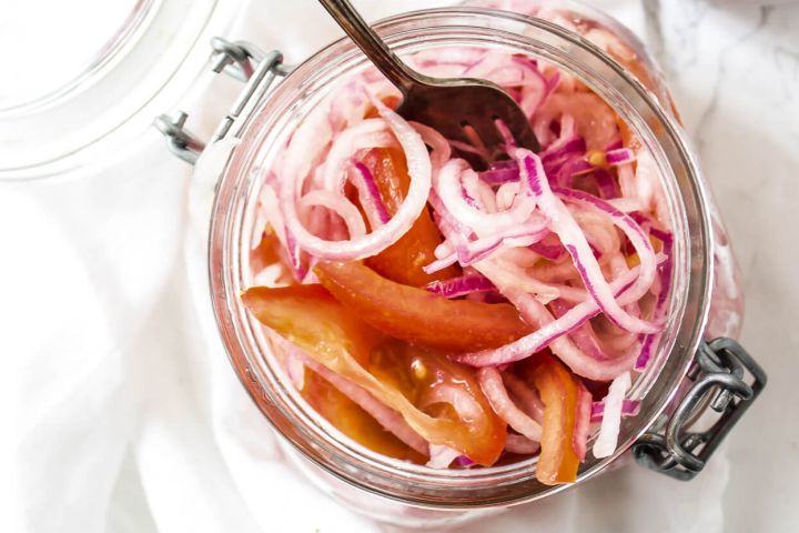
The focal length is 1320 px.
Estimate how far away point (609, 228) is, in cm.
25.5
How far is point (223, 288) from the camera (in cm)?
26.8
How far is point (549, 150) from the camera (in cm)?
27.4
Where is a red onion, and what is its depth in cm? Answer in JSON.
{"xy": [578, 244], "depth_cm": 24.7}
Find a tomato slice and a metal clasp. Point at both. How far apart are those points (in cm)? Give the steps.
Tomato slice: at (364, 361), depth: about 25.1 cm
Metal clasp: at (712, 391), depth: about 26.7 cm
Difference across the image: about 7.1 cm
Depth difference = 26.7 - 25.1 = 1.6 cm
Total distance = sqrt(difference across the image^2 + depth difference^2) = sqrt(7.1^2 + 1.6^2) = 7.3 cm
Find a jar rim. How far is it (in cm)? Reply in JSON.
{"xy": [408, 473], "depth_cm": 25.8}
